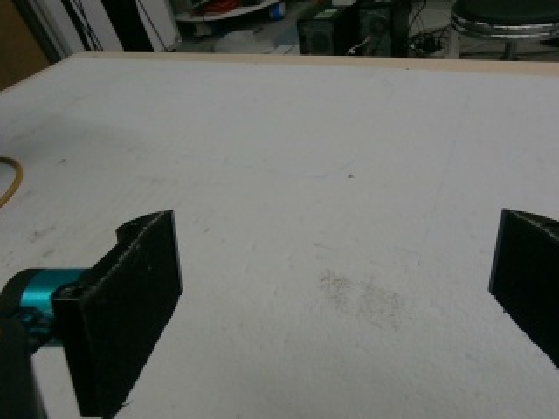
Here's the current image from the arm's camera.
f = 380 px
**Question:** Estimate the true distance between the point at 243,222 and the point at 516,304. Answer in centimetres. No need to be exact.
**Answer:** From the point at 243,222 to the point at 516,304 it is 21 centimetres.

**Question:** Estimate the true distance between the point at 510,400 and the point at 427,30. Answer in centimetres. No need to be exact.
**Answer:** From the point at 510,400 to the point at 427,30 it is 219 centimetres.

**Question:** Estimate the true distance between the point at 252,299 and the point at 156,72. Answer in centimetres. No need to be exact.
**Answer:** From the point at 252,299 to the point at 156,72 it is 44 centimetres.

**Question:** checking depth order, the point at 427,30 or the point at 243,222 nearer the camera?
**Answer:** Of the point at 427,30 and the point at 243,222, the shallower in depth is the point at 243,222.

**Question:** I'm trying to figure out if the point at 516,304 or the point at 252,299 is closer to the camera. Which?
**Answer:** Weighing the point at 516,304 against the point at 252,299 for camera distance, the nearer is the point at 516,304.

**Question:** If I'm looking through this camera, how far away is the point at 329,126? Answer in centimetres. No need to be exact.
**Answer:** The point at 329,126 lies at roughly 36 centimetres from the camera.

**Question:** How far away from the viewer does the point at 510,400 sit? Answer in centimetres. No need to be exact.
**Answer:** The camera sees the point at 510,400 at a depth of 16 centimetres.

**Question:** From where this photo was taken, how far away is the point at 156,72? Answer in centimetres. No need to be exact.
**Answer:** The distance from the camera to the point at 156,72 is 55 centimetres.

